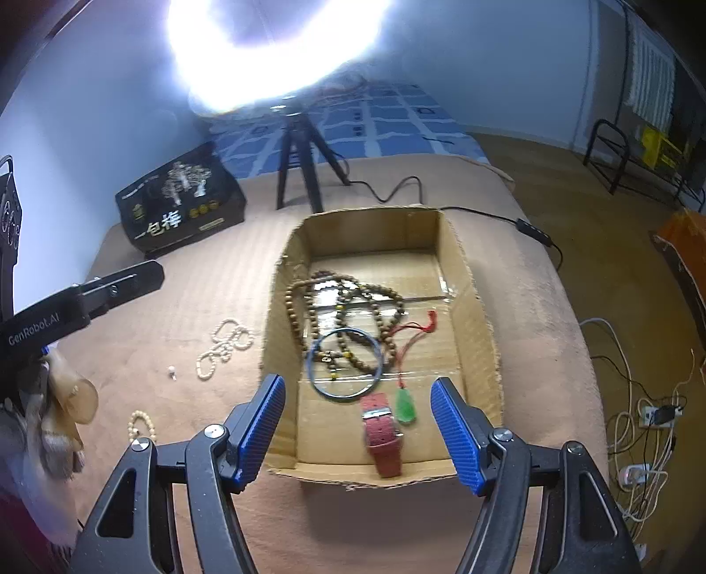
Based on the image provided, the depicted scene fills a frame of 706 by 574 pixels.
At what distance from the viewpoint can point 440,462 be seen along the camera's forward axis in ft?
0.625

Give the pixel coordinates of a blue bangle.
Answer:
(345, 370)

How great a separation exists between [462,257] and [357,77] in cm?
97.6

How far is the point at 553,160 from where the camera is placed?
1109mm

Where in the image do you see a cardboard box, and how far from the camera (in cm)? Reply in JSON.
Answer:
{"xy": [481, 318], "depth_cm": 20.6}

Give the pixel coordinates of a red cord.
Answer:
[399,359]

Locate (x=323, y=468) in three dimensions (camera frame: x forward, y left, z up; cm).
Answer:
(19.6, 2.7, -13.4)

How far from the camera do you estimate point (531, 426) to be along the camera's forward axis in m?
0.199

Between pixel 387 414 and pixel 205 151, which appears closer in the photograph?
pixel 387 414

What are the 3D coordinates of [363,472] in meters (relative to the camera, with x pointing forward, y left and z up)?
(0.185, -0.006, -0.130)

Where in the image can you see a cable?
(499, 217)

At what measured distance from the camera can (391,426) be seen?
0.166 m

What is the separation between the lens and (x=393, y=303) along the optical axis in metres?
0.286

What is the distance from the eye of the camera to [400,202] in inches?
15.68

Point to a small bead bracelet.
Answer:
[141,424]

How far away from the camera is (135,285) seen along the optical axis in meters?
0.117

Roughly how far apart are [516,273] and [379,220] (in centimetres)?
18.6

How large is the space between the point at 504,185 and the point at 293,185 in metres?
0.401

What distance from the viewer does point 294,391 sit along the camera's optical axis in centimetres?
23.8

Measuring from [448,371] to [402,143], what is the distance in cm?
54.9

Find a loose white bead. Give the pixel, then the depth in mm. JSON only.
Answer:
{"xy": [172, 371], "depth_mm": 275}

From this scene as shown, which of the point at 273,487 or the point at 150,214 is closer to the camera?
the point at 273,487

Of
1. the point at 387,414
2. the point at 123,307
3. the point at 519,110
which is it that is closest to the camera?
the point at 387,414
